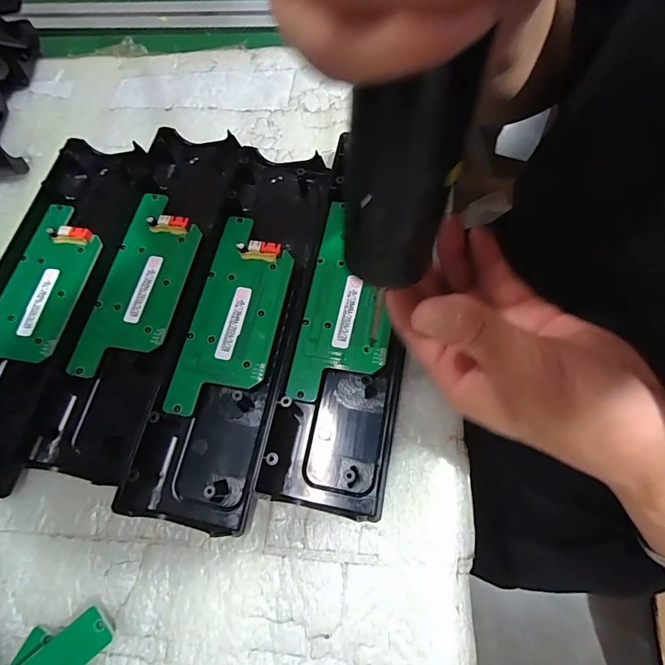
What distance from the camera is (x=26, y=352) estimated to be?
0.251 meters

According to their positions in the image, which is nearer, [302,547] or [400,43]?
[400,43]

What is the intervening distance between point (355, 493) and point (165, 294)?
172 millimetres

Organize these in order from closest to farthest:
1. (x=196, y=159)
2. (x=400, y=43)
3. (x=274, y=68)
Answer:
(x=400, y=43), (x=196, y=159), (x=274, y=68)

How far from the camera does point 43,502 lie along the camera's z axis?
0.749 ft

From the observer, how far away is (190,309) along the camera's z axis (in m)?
0.254

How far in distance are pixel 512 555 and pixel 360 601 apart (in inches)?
6.14

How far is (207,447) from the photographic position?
230 mm

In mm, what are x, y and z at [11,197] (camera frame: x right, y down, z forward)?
(-254, -107, 314)

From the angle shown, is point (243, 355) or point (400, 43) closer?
point (400, 43)

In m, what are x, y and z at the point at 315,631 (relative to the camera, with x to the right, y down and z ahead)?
(-0.008, 0.149, 0.197)

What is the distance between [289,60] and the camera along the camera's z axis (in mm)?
348

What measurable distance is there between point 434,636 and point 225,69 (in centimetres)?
43.1

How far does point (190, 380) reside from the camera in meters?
0.236

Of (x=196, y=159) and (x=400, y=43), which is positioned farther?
(x=196, y=159)

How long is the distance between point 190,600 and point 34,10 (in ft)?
1.853

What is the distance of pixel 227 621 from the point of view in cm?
20.0

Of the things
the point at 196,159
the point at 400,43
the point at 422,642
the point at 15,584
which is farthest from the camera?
the point at 196,159

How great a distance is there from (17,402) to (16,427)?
0.016 meters

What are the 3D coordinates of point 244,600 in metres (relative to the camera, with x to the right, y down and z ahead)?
(-0.045, 0.137, 0.203)

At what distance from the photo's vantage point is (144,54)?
0.375 metres

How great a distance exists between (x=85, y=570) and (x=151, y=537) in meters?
0.036

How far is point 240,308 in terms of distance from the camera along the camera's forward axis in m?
0.252
